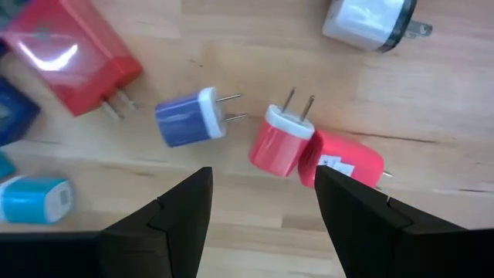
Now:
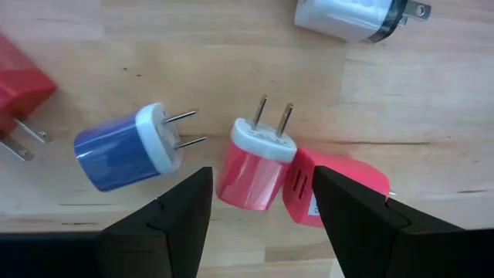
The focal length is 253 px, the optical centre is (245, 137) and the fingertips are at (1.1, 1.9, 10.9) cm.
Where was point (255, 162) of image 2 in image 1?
[281, 136]
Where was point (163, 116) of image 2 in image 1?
[216, 97]
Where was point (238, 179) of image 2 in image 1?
[267, 148]
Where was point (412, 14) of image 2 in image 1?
[416, 31]
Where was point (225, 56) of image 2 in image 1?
[267, 56]
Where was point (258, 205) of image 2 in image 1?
[280, 171]
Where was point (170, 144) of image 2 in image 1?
[219, 118]
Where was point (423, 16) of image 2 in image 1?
[425, 34]
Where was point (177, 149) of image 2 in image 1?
[224, 122]
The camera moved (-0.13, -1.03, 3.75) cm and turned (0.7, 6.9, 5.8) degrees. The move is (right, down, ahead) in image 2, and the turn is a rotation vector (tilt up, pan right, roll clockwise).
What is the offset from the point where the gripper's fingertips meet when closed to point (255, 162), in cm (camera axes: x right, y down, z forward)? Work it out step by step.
Same point in image 1: (281, 136)
Lens distortion: small
Without the rotation = (281, 136) rotated by (-0.7, -6.9, -5.8) degrees = (250, 137)
Parallax in y = 137 − 162 = -25 px
Pixels from centre = 137 − 137 = 0 px
Depth = (focal length × move down − pixels from centre × move ahead) / parallax = (253 × (-1.03) − 0 × 3.75) / (-25) = (-260.59 − 0) / (-25) = -260.59 / (-25) = 10.4 cm
Right of the camera = (x − centre x) × depth / focal length = (255 − 245) × 10.4 / 253 = 0.4 cm
Down from the camera = (y − centre y) × depth / focal length = (162 − 137) × 10.4 / 253 = 1.0 cm
Offset = (right, down, depth) − fingertips = (0.4, 1.0, 10.4) − (1.1, 1.9, 10.9) = (-0.7, -0.9, -0.5) cm
Would the fingertips close on that exact spot? yes
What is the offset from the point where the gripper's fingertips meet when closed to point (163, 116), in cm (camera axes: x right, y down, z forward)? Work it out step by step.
Same point in image 1: (216, 97)
Lens distortion: small
Without the rotation = (216, 97) rotated by (-0.7, -6.9, -5.8) degrees = (181, 104)
Parallax in x = 181 − 163 = 18 px
Pixels from centre = 181 − 245 = -64 px
Depth = (focal length × move right − pixels from centre × move ahead) / parallax = (253 × (-0.13) − (-64) × 3.75) / 18 = (-32.89 − (-240)) / 18 = 207.11 / 18 = 11.5 cm
Right of the camera = (x − centre x) × depth / focal length = (163 − 245) × 11.5 / 253 = -3.7 cm
Down from the camera = (y − centre y) × depth / focal length = (116 − 137) × 11.5 / 253 = -1.0 cm
Offset = (right, down, depth) − fingertips = (-3.7, -1.0, 11.5) − (1.1, 1.9, 10.9) = (-4.8, -2.9, 0.6) cm
Would the fingertips close on that exact spot? no
